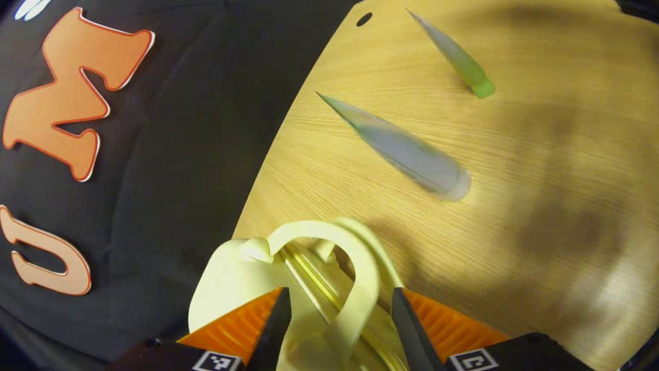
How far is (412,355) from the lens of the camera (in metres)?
0.091

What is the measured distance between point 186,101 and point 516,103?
1.856 feet

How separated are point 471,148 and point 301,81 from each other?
0.461 m

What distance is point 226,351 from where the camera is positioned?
0.254 feet

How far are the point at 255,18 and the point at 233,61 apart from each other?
0.127m

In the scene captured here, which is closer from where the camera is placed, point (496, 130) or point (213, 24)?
point (496, 130)

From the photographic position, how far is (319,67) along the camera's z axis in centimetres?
62.2

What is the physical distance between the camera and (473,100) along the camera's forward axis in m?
0.289

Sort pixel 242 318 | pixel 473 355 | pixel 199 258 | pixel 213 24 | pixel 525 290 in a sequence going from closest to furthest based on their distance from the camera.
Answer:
pixel 473 355
pixel 242 318
pixel 525 290
pixel 213 24
pixel 199 258

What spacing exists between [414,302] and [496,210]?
17.2 cm

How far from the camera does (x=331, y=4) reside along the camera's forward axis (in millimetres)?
526

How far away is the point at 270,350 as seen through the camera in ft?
0.312

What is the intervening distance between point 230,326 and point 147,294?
0.646 metres

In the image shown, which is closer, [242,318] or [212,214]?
[242,318]

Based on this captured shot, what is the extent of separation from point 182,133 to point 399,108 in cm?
42.3

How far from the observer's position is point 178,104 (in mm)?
445

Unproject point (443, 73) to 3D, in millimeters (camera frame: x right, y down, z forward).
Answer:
(173, -194, 337)

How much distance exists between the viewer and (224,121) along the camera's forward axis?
1.700 ft

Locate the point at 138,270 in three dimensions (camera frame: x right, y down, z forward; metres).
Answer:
(-0.470, 0.237, 0.483)

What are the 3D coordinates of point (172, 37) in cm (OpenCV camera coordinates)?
(-33.9, -35.4, 39.3)

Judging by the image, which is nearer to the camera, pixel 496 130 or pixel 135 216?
pixel 496 130

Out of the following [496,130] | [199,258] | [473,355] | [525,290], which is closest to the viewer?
[473,355]

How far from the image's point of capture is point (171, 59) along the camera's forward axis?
40.5 centimetres
